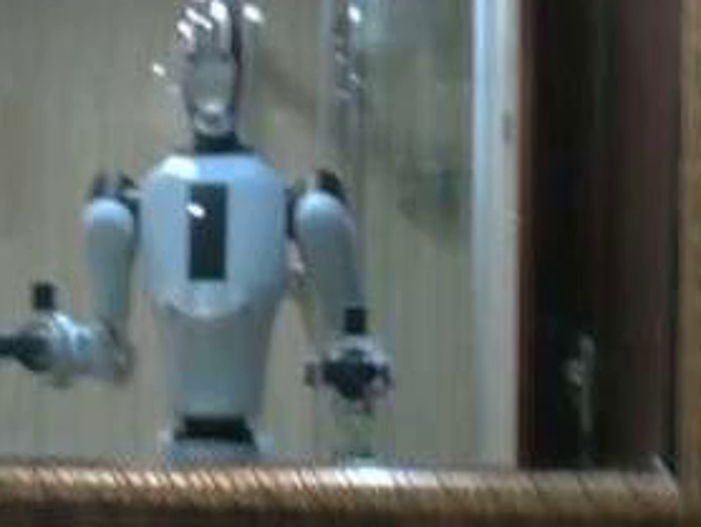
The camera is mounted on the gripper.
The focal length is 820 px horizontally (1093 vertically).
Operator: Measure how far pixel <210, 208> and pixel <434, 520> are from each other. [metres]
Robot: 0.91 m
Operator: depth of pixel <518, 361>
[metres]
Robot: 1.86 m.
Operator: Can you tell how far pixel <434, 520> is from the camera, in metres?
Robot: 0.70 m from the camera.
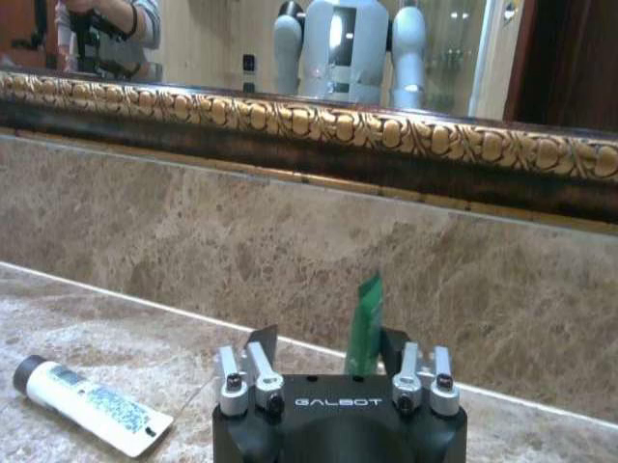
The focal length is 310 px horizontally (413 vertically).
Operator: Measure how far the green tube at <363, 325> and pixel <428, 135> are from each other. [metres]
Robot: 0.14 m
Operator: depth of pixel <590, 158>
[metres]
Robot: 0.23 m.
Operator: Can you tell how far the green tube at <363, 325> is from the camera, in metres?
Robot: 0.19 m from the camera.
